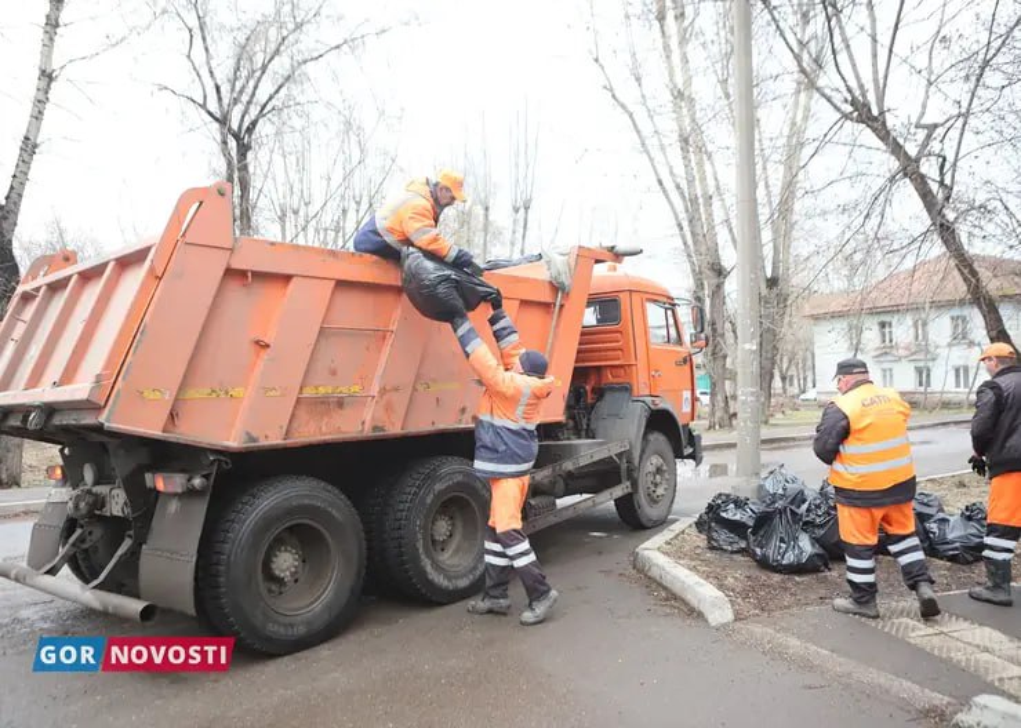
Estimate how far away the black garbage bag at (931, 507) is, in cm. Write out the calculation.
Edge pixels: (923, 490), (923, 523)
Physical span ≈ 25.0 cm
Span in the image = 523 - 490 = 33 px
Focal length ≈ 720 px
Distance = focal length * physical span / span in the image = 720 * 25.0 / 33 = 545.5 cm
